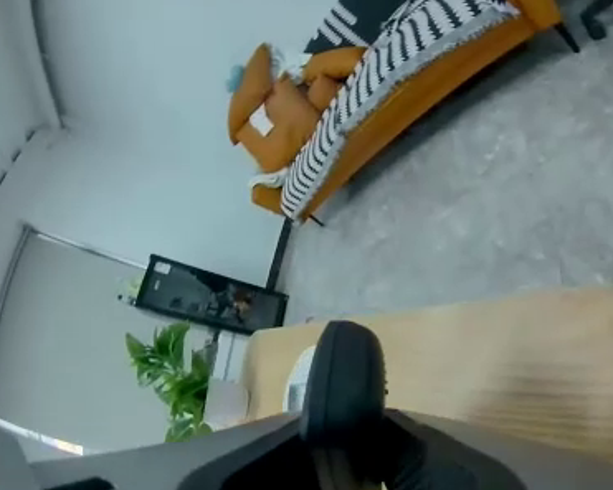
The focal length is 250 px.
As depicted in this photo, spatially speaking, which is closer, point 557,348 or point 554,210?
point 557,348

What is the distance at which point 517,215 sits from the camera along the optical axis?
52.8cm

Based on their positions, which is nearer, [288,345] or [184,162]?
[288,345]

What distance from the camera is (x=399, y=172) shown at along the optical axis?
116.2 centimetres

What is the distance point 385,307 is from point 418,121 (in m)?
0.97

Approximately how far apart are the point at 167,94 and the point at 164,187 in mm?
868

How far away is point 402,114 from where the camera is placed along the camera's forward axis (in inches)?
34.88

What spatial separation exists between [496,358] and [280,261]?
8.322 ft

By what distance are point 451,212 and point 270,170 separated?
3.823 feet

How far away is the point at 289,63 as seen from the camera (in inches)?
52.87

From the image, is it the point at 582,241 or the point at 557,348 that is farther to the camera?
the point at 582,241

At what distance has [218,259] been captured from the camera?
236.7 cm

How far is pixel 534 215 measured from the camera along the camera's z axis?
48.3 cm

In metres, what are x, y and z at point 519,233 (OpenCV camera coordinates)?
(0.540, -0.050, 0.508)

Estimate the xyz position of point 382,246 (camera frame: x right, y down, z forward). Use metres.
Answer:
(0.329, 0.002, 1.062)

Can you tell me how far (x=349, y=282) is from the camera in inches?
47.70

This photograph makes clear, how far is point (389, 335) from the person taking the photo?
0.645ft
